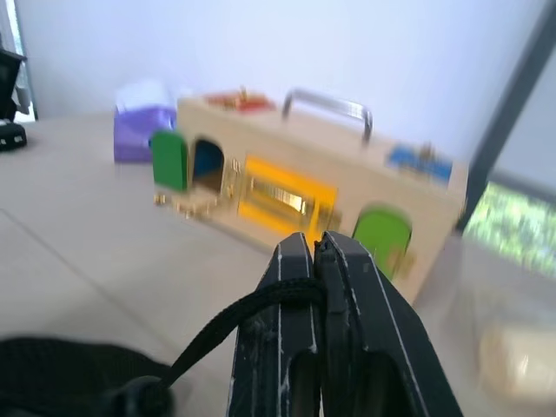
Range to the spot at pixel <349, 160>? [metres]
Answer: Relative to the camera, the spot at pixel <349, 160> sits at a depth of 0.292 m.
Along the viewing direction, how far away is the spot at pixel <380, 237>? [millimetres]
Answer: The camera is separated from the spot at pixel <380, 237> by 293 mm.
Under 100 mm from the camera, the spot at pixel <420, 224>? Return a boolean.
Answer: false
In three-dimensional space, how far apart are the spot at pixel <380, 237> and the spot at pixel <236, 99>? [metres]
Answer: The distance from the spot at pixel <380, 237> to the spot at pixel <236, 99> is 0.229 m.
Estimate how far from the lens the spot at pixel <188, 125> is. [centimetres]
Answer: Relative to the camera, the spot at pixel <188, 125> sits at a depth of 36.9 cm.
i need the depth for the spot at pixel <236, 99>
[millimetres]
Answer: The z-distance from the camera to the spot at pixel <236, 99> is 397 mm.
